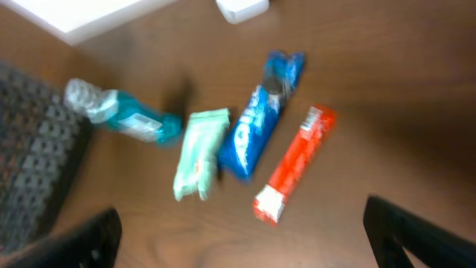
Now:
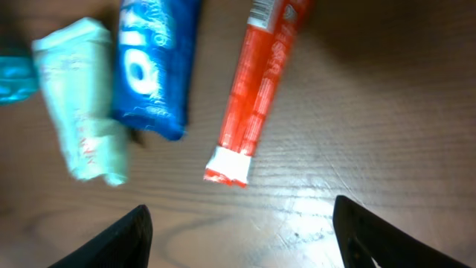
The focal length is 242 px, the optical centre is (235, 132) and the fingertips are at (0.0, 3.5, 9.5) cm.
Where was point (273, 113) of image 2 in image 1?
[302, 184]
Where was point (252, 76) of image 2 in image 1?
[296, 150]
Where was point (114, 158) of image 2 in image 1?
[207, 173]
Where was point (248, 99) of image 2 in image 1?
[290, 162]
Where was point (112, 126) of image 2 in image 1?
[213, 159]
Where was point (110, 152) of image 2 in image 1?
[206, 170]
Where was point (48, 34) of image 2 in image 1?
[202, 111]
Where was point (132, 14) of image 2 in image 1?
[250, 110]
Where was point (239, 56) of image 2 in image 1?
[291, 140]
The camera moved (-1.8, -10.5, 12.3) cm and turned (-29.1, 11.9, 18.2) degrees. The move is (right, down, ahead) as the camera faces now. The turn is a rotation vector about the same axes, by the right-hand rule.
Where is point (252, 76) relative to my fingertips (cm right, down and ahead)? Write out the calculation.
In image 1: (296, 150)
Lens distortion: small
With the camera's turn undone = (296, 150) rotated by (29.1, -11.9, -18.2) degrees = (230, 9)
Shift in y = 9 - 76 = -67 px
Pixels from centre = 9 - 132 = -123 px
Depth = (focal length × move down - pixels from centre × move ahead) / shift = (242 × (-10.5) - (-123) × 12.3) / (-67) = (-2541 - (-1512.9)) / (-67) = -1028.1 / (-67) = 15.3 cm
Right of the camera = (x - centre x) × depth / focal length = (252 - 235) × 15.3 / 242 = 1.1 cm
Down from the camera = (y - centre y) × depth / focal length = (76 - 132) × 15.3 / 242 = -3.5 cm
From the fingertips = (right, down, depth) - fingertips = (1.1, -3.5, 15.3) - (0.0, 3.5, 9.5) = (1.1, -7.0, 5.8) cm
Between the fingers? no
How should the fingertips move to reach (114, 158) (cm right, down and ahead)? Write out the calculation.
In image 1: (207, 173)
Lens distortion: small
With the camera's turn undone = (207, 173) rotated by (29.1, -11.9, -18.2) degrees = (147, 63)
Shift in y = 63 - 158 = -95 px
Pixels from centre = 63 - 132 = -69 px
Depth = (focal length × move down - pixels from centre × move ahead) / shift = (242 × (-10.5) - (-69) × 12.3) / (-95) = (-2541 - (-848.7)) / (-95) = -1692.3 / (-95) = 17.8 cm
Right of the camera = (x - centre x) × depth / focal length = (114 - 235) × 17.8 / 242 = -8.9 cm
Down from the camera = (y - centre y) × depth / focal length = (158 - 132) × 17.8 / 242 = 1.9 cm
From the fingertips = (right, down, depth) - fingertips = (-8.9, 1.9, 17.8) - (0.0, 3.5, 9.5) = (-8.9, -1.6, 8.3) cm
Between the fingers? no
